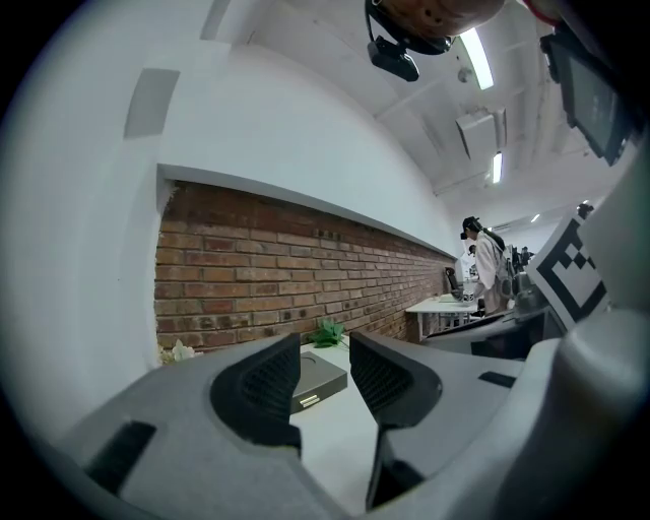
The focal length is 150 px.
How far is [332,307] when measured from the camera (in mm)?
800

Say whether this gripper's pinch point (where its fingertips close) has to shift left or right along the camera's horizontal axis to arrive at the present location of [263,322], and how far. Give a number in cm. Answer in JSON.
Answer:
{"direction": "left", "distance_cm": 25.8}

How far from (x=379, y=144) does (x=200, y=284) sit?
6.404 feet

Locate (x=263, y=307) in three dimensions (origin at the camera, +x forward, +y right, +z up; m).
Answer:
(0.587, -0.251, -0.197)

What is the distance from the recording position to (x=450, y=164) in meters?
2.424

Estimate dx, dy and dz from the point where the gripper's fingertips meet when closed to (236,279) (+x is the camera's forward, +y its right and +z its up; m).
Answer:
(0.432, -0.352, -0.027)

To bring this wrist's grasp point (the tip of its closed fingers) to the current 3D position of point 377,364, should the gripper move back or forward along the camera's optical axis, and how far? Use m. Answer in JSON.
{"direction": "back", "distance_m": 0.033}

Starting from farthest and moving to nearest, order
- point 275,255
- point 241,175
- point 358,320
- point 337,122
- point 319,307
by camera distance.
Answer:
1. point 337,122
2. point 358,320
3. point 319,307
4. point 275,255
5. point 241,175

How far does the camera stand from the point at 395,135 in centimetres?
196.8

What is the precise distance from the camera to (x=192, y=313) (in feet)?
1.381

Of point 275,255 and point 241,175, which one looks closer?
point 241,175

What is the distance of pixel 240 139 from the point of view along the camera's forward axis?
1.569 feet

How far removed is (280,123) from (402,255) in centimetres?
148.5

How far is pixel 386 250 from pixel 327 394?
1180 mm

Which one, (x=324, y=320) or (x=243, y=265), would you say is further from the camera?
(x=324, y=320)

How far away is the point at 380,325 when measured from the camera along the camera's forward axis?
1026 mm

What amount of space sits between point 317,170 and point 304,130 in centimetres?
28.7

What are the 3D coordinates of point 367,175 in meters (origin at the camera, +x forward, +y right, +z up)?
(1.028, 0.311, 0.623)

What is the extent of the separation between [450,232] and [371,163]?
3.734m

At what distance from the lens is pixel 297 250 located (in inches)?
29.06

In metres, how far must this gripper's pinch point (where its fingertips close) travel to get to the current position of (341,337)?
0.641

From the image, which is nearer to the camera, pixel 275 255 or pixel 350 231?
pixel 275 255

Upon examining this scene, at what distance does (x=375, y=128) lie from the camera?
4.999ft

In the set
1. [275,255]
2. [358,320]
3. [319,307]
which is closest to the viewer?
[275,255]

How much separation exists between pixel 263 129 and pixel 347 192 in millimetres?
542

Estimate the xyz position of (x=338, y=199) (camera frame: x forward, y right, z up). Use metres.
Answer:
(0.769, 0.072, 0.313)

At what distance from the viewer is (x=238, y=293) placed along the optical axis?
0.537 m
